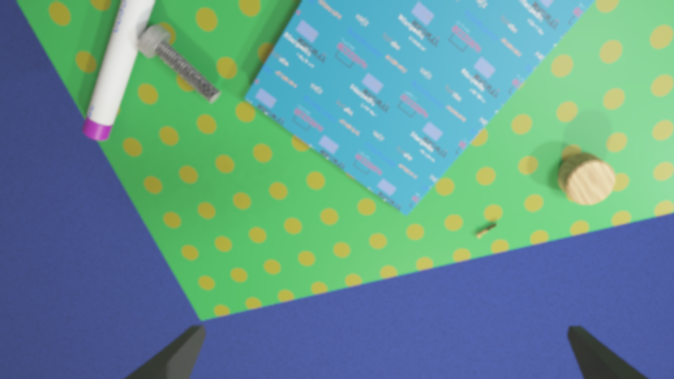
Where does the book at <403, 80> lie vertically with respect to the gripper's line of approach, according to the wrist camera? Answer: Up: 4 centimeters.
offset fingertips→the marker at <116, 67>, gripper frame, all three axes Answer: Left: 19 centimeters; up: 5 centimeters; forward: 22 centimeters.
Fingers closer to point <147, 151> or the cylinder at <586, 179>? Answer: The cylinder at <586, 179>.
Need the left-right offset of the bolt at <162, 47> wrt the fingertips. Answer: Left: 15 centimeters.
